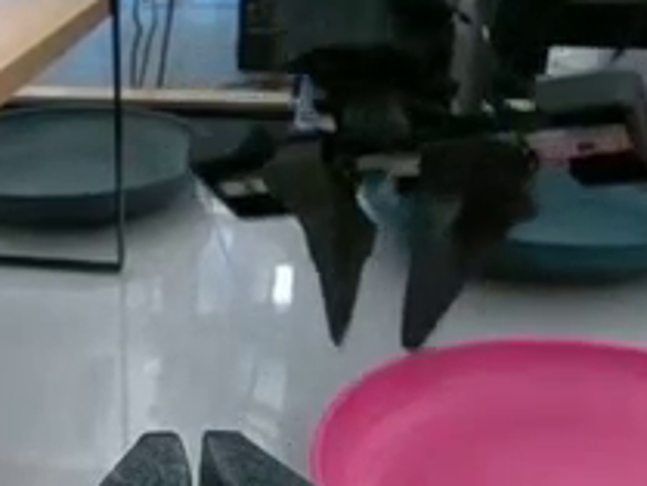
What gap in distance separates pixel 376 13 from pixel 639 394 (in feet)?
0.584

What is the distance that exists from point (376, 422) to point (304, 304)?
12.6cm

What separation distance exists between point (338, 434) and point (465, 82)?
5.81 inches

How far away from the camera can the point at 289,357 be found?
1.477 feet

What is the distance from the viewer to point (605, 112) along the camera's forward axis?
1.324 ft

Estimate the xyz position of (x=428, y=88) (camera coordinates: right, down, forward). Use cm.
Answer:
(3.8, -5.9, 41.2)

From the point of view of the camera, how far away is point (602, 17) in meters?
1.046

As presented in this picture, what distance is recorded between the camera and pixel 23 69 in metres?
0.362

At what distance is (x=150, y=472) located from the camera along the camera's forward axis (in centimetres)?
9.1

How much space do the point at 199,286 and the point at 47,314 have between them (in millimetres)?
81

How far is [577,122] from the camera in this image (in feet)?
1.340

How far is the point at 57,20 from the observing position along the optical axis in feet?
1.359

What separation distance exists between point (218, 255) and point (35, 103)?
0.977 ft

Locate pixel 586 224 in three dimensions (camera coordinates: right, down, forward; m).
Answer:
(0.140, -0.009, 0.599)

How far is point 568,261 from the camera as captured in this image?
52.0cm

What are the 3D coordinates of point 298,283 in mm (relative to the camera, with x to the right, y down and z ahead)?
(-15, 21, 522)

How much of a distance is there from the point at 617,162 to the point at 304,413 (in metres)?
0.153

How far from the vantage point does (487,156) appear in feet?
1.314
